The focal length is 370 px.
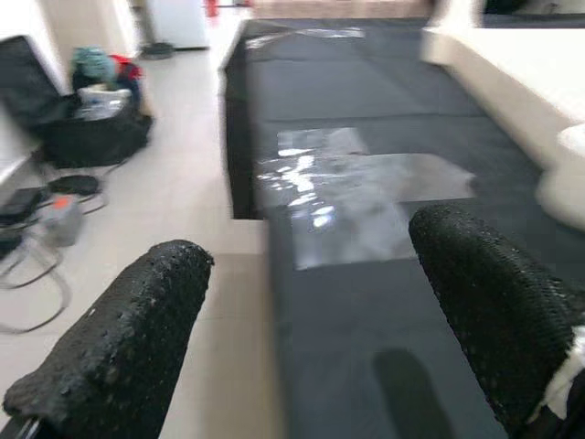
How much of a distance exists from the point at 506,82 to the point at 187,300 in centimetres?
35.2

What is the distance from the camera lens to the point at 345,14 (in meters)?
1.202

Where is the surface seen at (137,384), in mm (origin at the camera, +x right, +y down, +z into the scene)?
(-28, 28, 65)

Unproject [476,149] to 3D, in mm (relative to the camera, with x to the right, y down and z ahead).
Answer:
(125, -52, 265)

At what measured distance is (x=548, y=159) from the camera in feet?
0.817

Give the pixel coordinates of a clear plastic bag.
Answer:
(356, 184)

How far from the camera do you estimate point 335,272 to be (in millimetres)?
166

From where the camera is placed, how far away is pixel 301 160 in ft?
0.826

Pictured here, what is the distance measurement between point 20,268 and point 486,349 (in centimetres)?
150.1

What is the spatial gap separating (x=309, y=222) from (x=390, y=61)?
0.351 metres

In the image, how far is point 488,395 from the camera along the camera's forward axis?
0.072m

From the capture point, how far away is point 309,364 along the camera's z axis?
12.9 cm

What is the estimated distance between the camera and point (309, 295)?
0.510 ft

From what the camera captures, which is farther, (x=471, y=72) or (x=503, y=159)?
(x=471, y=72)

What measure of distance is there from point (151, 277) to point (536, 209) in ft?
0.668

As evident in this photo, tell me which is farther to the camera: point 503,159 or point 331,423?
point 503,159

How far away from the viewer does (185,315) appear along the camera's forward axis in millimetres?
86

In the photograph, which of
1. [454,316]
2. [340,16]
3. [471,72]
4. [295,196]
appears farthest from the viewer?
[340,16]
